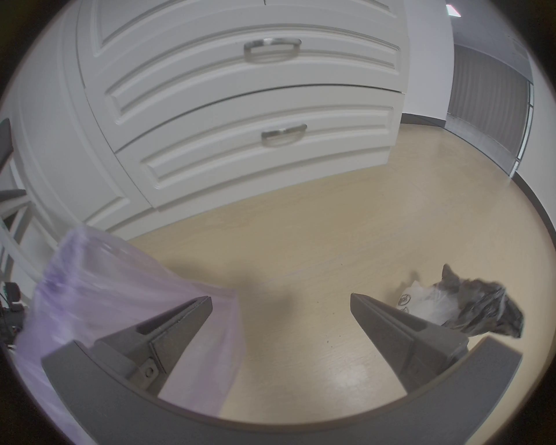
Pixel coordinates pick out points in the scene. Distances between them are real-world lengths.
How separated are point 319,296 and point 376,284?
0.110 meters

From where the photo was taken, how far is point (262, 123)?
0.290 m

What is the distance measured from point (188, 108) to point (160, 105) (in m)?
0.061

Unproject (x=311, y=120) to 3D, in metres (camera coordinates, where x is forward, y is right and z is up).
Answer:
(0.307, 0.079, 0.239)

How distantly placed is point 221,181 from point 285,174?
0.568 feet

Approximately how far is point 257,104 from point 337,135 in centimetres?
21.8

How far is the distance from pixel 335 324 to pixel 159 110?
0.506 m

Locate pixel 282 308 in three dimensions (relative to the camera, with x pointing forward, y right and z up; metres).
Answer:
(0.238, 0.007, -0.147)

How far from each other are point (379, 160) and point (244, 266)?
554 mm

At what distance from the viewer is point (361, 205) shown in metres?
0.359

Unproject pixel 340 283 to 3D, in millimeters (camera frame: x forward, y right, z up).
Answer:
(248, 112, -110)

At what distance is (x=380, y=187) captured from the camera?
1.297 ft

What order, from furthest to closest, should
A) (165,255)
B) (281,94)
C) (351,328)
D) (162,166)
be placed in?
(165,255) > (162,166) > (281,94) > (351,328)

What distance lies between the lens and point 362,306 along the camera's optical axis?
0.258 ft

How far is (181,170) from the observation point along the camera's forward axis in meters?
0.314

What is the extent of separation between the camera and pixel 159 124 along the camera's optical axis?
0.221 meters

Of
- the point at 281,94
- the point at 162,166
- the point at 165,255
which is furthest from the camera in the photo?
the point at 165,255

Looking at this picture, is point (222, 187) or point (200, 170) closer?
point (200, 170)

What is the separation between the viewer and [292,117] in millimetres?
294

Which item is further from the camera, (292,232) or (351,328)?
(292,232)

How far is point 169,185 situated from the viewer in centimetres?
32.4

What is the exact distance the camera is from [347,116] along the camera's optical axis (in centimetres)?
31.3

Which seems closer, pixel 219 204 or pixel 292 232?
pixel 292 232
